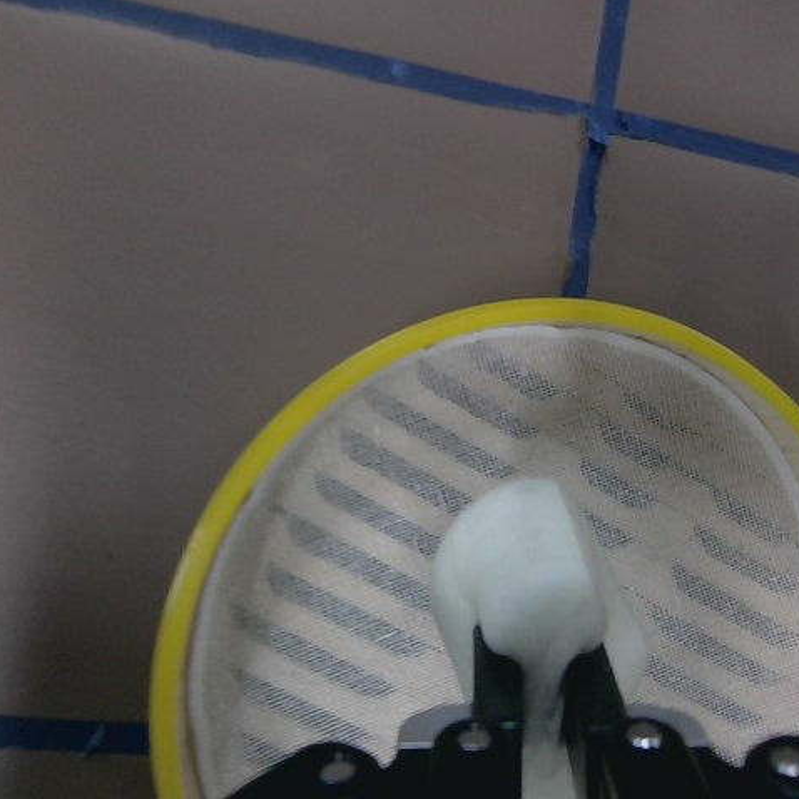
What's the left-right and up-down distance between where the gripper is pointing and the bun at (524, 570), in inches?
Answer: left: 0.0 and up: 0.5
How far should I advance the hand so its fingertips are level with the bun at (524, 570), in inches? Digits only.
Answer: 1.3
